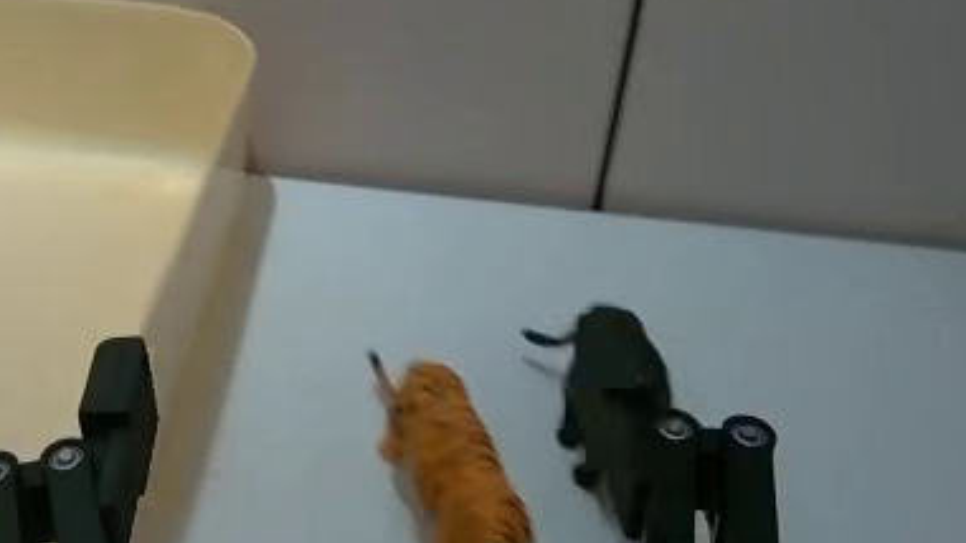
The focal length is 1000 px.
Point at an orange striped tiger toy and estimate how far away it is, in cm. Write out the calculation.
Location: (434, 437)
Opposite edges: (411, 474), (489, 436)
Size in the image = sqrt((489 - 411)**2 + (474 - 436)**2) = 87 px
Actual size ~ 2.4 cm
Distance from the camera = focal length * actual size / size in the image = 1000 * 2.4 / 87 = 27.6 cm
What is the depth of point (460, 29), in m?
0.455
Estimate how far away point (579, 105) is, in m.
0.468
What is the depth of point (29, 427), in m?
0.346
